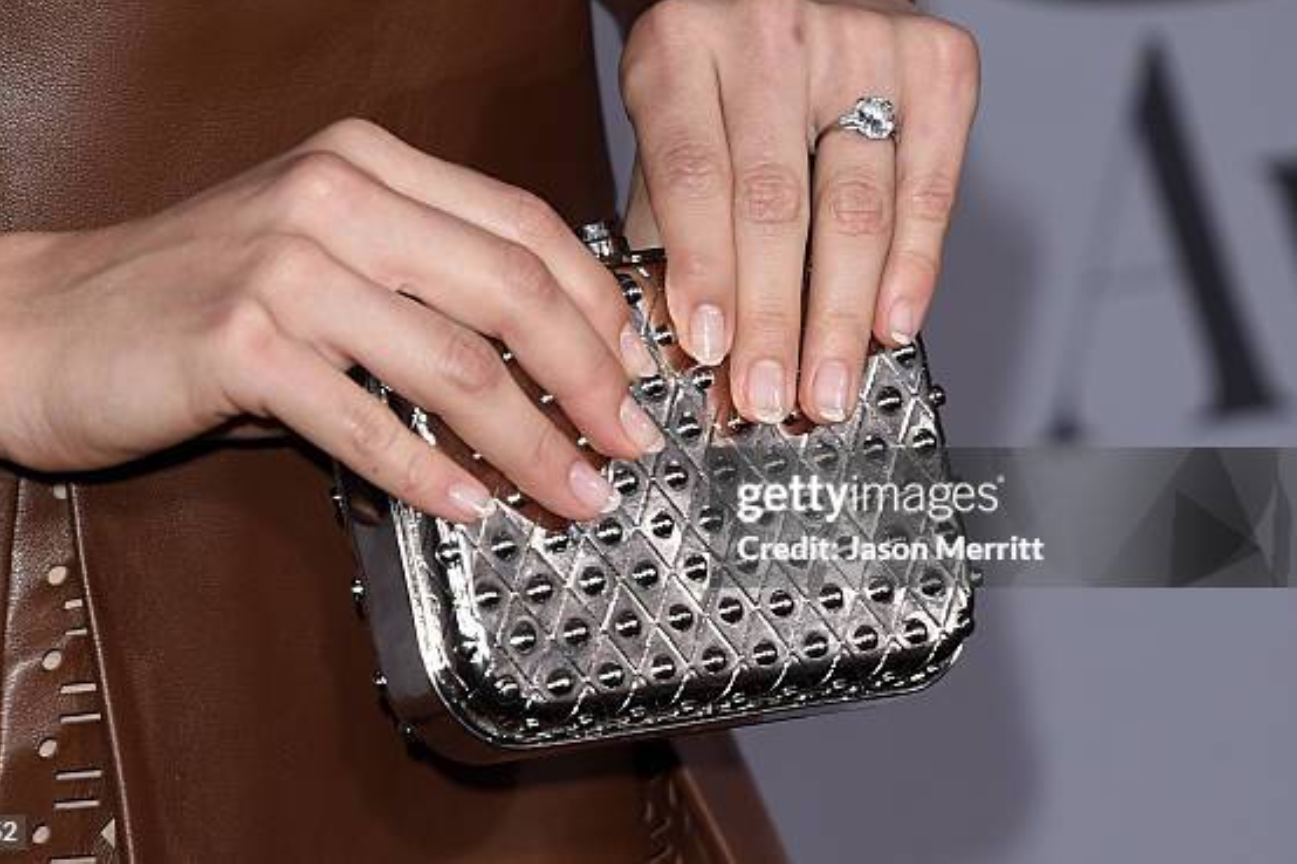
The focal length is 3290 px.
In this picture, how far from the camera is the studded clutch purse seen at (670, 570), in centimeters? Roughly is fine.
73cm

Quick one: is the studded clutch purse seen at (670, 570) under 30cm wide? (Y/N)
Y

